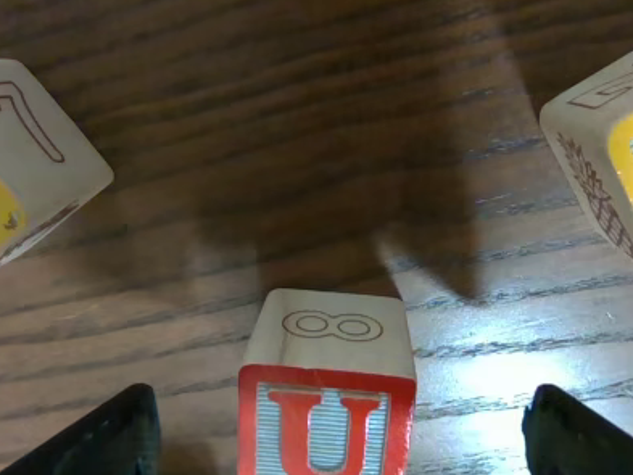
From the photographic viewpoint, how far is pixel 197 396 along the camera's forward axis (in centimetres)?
12.7

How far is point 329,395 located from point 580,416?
39 mm

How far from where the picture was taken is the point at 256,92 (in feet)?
0.34

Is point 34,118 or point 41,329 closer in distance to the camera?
point 34,118

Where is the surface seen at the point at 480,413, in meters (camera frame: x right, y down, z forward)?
(0.039, 0.041, 0.122)

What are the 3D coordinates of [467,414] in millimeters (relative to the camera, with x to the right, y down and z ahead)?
(36, 42, 123)

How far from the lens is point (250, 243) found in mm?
113

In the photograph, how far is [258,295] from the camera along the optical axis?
117 millimetres

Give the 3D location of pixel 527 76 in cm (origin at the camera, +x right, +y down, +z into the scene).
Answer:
(4.0, -3.1, 9.7)

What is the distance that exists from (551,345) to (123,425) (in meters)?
0.09

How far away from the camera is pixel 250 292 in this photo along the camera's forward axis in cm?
11.7

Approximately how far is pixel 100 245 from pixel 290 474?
0.06 m

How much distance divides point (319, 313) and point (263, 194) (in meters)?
0.03

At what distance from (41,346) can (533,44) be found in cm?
12.7

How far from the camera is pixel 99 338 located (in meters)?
0.12

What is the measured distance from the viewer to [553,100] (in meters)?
0.10

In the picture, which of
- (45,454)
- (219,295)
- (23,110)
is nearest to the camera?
(45,454)

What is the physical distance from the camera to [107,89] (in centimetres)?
10.5

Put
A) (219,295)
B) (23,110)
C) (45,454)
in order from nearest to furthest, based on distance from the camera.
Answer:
1. (45,454)
2. (23,110)
3. (219,295)

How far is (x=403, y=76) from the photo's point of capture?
9.9cm

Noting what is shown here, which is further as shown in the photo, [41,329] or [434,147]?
[41,329]

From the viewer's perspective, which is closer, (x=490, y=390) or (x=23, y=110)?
(x=23, y=110)
